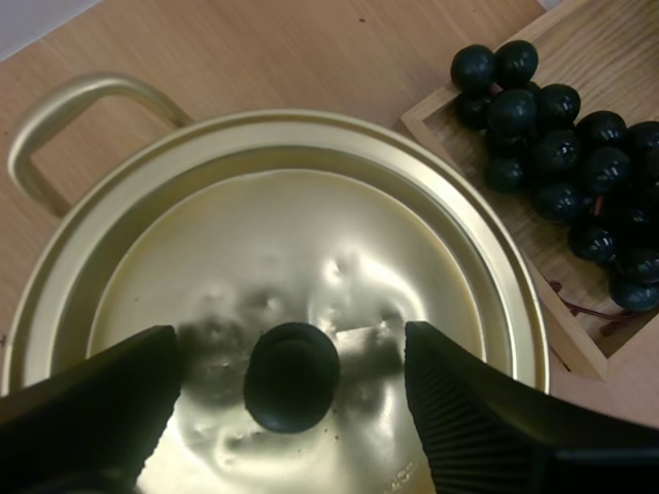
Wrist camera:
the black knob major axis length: 3 cm
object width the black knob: 2 cm
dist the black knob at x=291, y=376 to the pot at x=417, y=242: 7 cm
